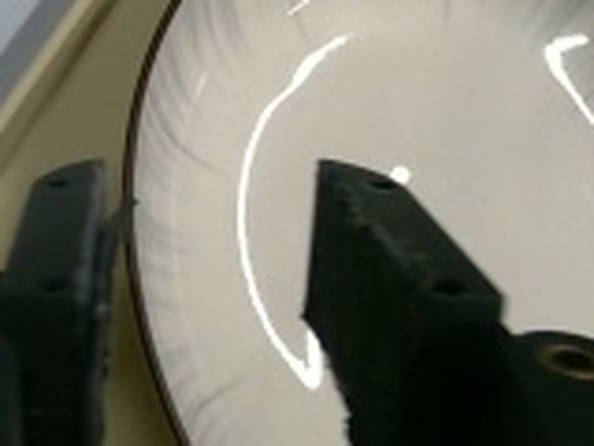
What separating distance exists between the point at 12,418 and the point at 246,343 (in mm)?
118

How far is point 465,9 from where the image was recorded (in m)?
0.213

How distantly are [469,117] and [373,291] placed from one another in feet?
0.450

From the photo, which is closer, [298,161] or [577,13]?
[298,161]

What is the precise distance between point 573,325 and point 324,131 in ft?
0.266

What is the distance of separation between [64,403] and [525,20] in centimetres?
17.9

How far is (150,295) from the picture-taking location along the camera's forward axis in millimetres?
160

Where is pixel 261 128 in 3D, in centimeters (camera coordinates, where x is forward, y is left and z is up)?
(18.6, 0.9, 2.2)

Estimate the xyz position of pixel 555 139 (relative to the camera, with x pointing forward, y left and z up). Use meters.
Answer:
(0.227, -0.066, 0.022)

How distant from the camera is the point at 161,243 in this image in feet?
0.546

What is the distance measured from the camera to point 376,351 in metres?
0.087

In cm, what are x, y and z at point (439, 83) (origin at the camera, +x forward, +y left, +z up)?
(21.3, -3.5, 3.6)

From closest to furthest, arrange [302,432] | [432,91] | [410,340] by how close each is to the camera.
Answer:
[410,340] → [302,432] → [432,91]

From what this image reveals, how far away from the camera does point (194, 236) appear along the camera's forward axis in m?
0.174

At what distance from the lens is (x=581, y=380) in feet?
0.244

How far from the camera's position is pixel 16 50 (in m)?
0.171

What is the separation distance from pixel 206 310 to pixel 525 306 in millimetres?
86

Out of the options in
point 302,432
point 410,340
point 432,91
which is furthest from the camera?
point 432,91

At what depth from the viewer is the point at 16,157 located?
16.1 cm

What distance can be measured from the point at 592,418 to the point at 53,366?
0.151 feet

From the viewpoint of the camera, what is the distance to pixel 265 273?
0.184m

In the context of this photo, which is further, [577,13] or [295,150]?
[577,13]

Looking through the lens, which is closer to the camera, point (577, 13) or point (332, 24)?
point (332, 24)
